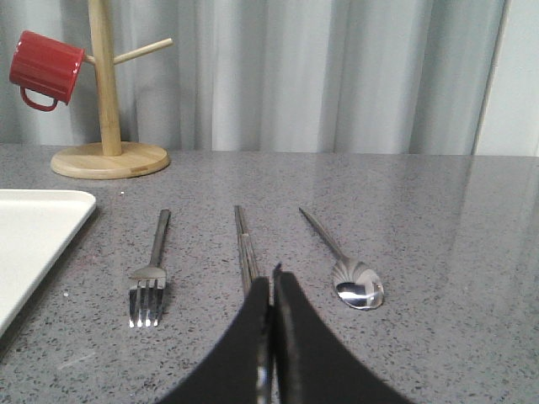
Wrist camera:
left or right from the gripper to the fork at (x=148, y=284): left
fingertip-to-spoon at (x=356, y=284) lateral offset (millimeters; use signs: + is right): +62
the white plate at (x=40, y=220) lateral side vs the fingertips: left
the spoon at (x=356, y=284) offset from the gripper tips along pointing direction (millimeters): 167
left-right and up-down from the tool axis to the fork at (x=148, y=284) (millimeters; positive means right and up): (-86, -89)
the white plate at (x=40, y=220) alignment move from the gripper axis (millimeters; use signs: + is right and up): (-219, -93)
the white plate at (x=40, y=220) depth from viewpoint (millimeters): 394
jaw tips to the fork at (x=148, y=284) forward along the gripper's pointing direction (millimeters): 148
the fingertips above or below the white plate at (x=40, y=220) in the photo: below
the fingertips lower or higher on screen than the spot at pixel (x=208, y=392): higher
